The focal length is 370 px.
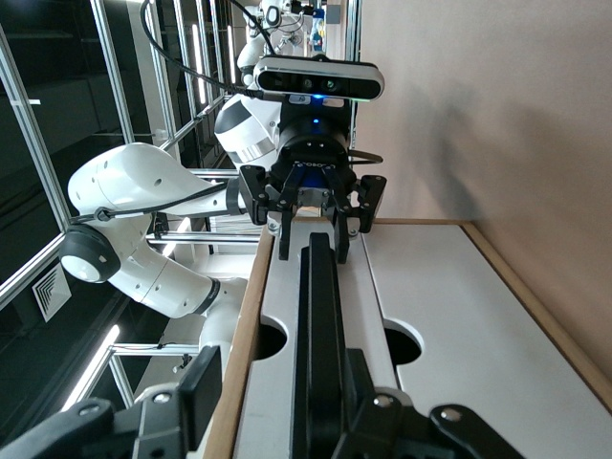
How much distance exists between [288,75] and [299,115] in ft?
0.134

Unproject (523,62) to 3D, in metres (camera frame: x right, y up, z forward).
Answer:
(0.163, 0.127, 0.277)

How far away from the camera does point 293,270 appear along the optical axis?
28.4 cm

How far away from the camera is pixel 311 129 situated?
330 mm

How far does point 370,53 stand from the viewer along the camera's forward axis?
3.182 ft

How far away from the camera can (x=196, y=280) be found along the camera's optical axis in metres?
0.804

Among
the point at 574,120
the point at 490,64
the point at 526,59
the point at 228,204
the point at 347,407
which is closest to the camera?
the point at 347,407

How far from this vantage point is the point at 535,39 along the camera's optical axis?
26.2 cm

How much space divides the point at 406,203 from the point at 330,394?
496 millimetres

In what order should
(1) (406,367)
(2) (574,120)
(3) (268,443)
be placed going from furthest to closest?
(2) (574,120) > (1) (406,367) > (3) (268,443)

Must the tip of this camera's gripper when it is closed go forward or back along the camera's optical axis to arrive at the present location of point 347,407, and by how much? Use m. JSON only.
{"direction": "back", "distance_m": 0.022}

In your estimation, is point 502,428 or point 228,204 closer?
point 502,428

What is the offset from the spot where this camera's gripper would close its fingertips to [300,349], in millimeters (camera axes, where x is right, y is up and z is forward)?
(7, -7, 43)

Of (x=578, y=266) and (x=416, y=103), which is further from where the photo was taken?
(x=416, y=103)

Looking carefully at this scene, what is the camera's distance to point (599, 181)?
0.204 meters

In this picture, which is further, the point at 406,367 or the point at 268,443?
the point at 406,367

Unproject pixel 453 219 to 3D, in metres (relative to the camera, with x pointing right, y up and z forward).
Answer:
(0.161, 0.013, 0.410)

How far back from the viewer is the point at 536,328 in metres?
0.229

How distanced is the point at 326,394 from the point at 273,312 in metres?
0.096

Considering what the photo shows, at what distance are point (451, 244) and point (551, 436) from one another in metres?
0.182

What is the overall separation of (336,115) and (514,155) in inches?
6.01

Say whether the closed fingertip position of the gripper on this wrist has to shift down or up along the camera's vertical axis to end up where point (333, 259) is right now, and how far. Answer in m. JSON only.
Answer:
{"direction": "up", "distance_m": 0.038}

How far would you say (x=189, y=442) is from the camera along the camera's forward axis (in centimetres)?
12.1

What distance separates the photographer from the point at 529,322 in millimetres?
234

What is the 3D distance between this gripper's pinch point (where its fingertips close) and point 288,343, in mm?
52

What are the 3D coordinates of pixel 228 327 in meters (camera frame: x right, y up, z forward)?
(-0.162, -0.194, 0.745)

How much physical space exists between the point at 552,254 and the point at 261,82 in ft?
0.839
